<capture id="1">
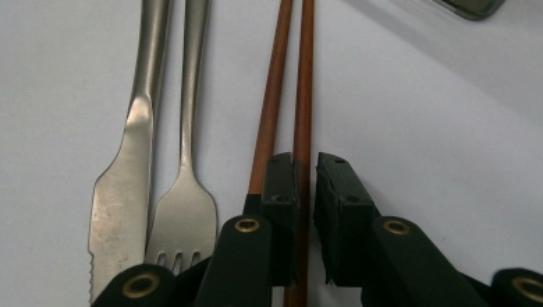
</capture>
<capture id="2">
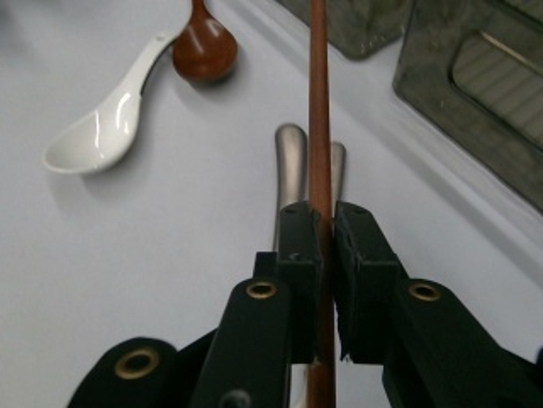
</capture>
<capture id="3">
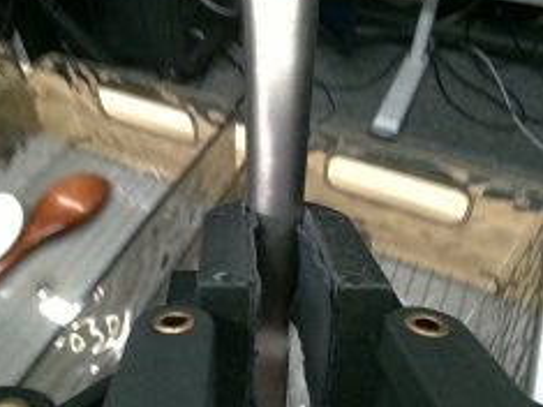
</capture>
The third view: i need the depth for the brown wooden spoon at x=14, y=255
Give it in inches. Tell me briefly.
It's roughly 12.1 inches from the lens.
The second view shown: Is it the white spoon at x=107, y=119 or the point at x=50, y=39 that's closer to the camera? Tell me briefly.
The white spoon at x=107, y=119, I think.
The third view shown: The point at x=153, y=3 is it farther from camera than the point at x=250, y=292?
yes
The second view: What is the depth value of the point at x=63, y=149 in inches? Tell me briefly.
About 8.0 inches.
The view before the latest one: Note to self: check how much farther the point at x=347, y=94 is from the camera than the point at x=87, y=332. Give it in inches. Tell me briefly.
About 2.0 inches further away.
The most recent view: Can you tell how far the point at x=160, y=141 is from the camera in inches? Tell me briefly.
The camera is 14.1 inches from the point at x=160, y=141.
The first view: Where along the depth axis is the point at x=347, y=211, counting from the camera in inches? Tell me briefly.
Looks like 2.7 inches.
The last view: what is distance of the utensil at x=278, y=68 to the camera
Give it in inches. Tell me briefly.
Maybe 3.5 inches.
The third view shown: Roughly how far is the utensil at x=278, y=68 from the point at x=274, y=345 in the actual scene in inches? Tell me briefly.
Somewhere around 2.0 inches.
